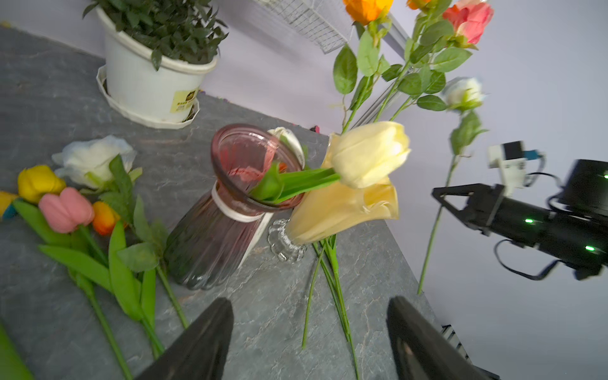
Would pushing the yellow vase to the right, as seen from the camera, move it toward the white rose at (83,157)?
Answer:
no
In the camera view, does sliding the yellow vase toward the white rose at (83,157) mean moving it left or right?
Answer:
left
